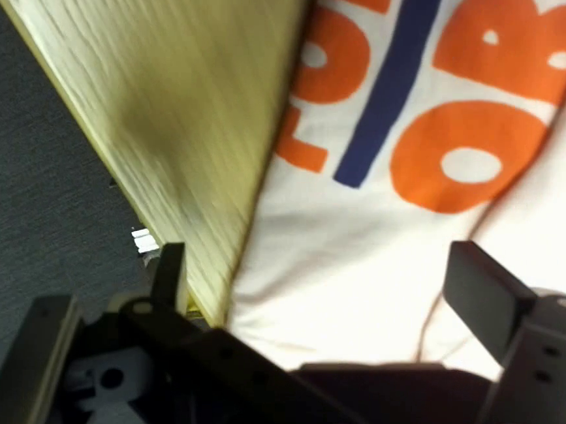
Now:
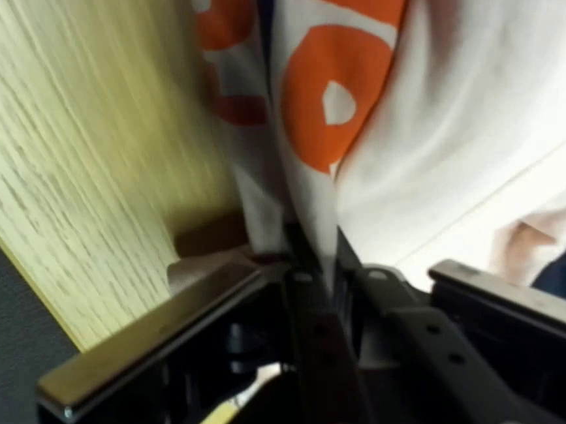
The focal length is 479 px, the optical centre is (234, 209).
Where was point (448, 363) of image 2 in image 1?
on the gripper
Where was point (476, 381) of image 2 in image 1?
on the gripper
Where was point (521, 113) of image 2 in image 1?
out of view
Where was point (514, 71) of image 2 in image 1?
out of view
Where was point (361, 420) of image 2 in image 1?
on the gripper
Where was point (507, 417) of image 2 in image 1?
on the gripper
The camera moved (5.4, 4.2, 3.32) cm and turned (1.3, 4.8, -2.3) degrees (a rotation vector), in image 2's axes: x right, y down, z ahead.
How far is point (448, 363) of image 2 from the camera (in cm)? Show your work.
Match in image 1: it moves with the camera, so can't triangulate
Depth: about 8.5 cm
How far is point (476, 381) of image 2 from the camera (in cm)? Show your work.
Match in image 1: it moves with the camera, so can't triangulate
Depth: about 8.1 cm
